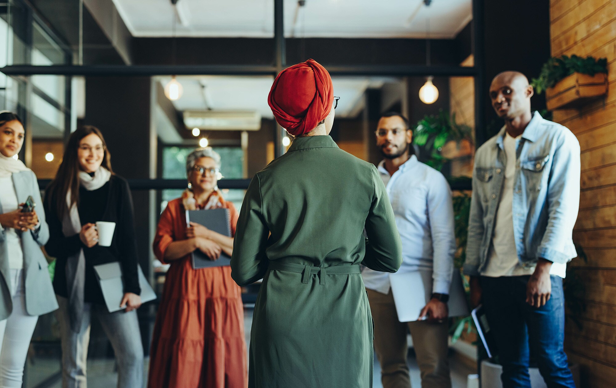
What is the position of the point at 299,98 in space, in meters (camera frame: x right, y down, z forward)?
(-0.02, -0.25, 1.25)

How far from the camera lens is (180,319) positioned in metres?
2.22

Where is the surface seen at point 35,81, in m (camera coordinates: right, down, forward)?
(-1.76, -0.73, 3.13)

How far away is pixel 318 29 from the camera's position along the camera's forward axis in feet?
11.8

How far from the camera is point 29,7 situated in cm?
314

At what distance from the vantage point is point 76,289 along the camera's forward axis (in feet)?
7.20

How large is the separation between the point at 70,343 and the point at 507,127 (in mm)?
2220

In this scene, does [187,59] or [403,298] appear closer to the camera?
[403,298]

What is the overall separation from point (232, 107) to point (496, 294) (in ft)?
7.95

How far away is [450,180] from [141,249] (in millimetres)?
2249

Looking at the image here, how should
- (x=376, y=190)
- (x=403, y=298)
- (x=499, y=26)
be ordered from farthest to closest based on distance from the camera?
1. (x=499, y=26)
2. (x=403, y=298)
3. (x=376, y=190)

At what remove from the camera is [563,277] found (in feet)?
6.84

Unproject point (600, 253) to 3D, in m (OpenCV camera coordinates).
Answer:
(1.41, 0.29, 2.34)

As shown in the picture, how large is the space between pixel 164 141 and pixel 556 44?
8.52 ft

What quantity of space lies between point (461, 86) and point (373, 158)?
2.73ft

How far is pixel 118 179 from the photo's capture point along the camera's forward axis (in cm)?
236

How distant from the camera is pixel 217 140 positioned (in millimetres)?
3627

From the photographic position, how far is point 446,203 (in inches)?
90.4

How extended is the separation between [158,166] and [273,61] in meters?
1.12

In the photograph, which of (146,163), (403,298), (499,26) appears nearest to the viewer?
(403,298)

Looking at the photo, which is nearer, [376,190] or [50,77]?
[376,190]

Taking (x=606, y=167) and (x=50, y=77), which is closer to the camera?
(x=606, y=167)

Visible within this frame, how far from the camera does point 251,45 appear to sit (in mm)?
3586
